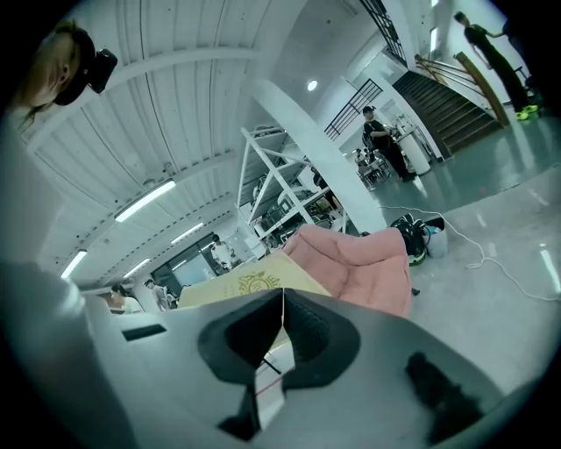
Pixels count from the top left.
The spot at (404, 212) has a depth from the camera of 1.35 m.
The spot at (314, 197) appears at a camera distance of 1.27 m.
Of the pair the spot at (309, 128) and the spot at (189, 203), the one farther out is the spot at (189, 203).
